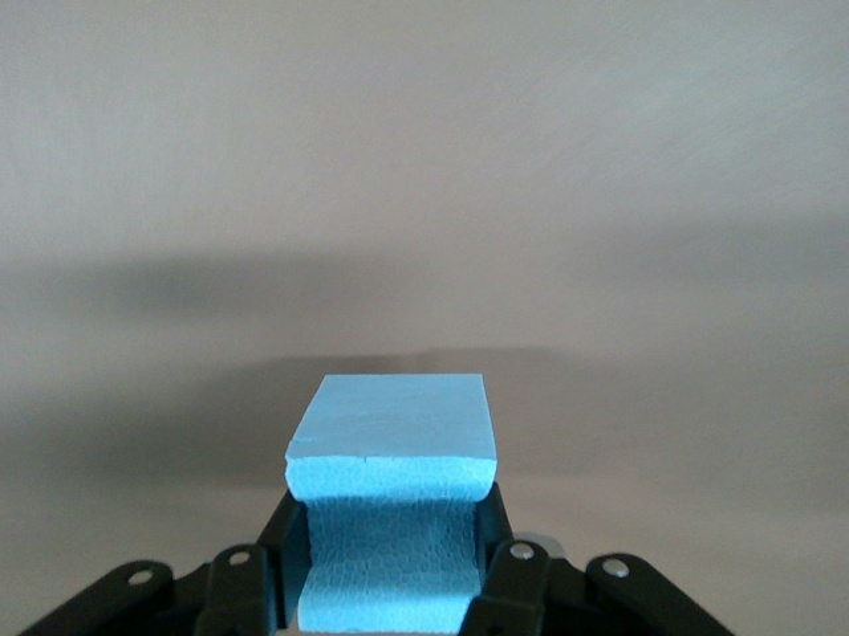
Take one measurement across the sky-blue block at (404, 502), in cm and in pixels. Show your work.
True size ~ 4.7 cm
Edges: (305, 502), (474, 502)
Apparent size = 474 - 305 = 169 px
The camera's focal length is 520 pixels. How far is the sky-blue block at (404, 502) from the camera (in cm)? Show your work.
Distance = focal length * true size / apparent size = 520 * 4.7 / 169 = 14.5 cm
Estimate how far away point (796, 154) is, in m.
0.226
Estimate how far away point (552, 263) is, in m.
0.242
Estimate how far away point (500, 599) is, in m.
0.093
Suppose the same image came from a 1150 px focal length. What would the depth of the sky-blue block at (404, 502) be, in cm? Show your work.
Distance = focal length * true size / apparent size = 1150 * 4.7 / 169 = 32.0 cm
